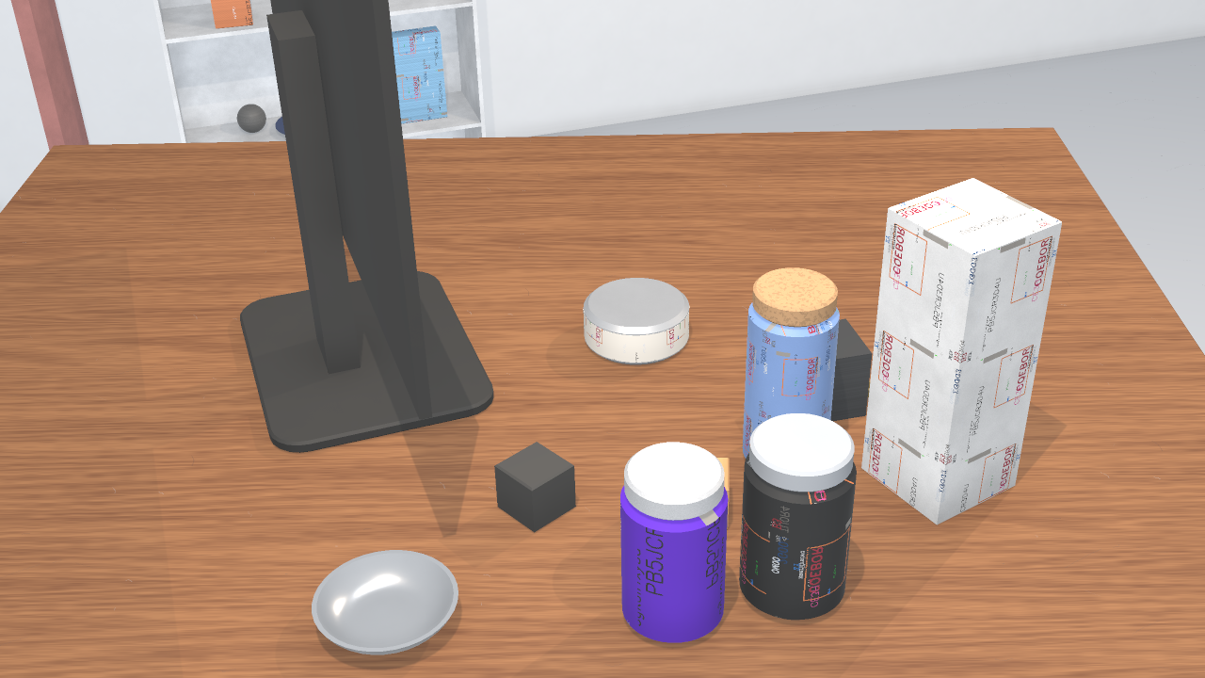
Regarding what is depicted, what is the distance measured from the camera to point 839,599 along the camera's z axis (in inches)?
33.64

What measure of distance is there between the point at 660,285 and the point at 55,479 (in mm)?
482

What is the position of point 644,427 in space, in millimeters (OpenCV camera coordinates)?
(31, 66, 1025)

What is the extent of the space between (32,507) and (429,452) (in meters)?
0.276

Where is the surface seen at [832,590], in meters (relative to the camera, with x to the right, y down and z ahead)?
(0.140, 0.153, 0.843)

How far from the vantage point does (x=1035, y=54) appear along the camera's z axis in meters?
3.676

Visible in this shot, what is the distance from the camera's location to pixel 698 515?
0.785 meters

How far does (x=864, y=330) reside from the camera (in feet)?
3.715

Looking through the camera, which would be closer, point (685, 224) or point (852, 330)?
point (852, 330)

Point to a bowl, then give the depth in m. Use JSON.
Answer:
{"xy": [385, 602], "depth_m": 0.869}

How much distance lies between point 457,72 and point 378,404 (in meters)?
1.963

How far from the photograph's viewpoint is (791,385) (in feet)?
3.026

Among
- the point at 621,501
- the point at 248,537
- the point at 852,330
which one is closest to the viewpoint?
the point at 621,501

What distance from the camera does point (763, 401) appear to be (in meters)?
0.939

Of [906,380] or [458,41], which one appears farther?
[458,41]

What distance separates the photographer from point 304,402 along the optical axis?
1044 mm

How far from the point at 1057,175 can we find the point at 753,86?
2.153 m

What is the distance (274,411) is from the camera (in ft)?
3.393
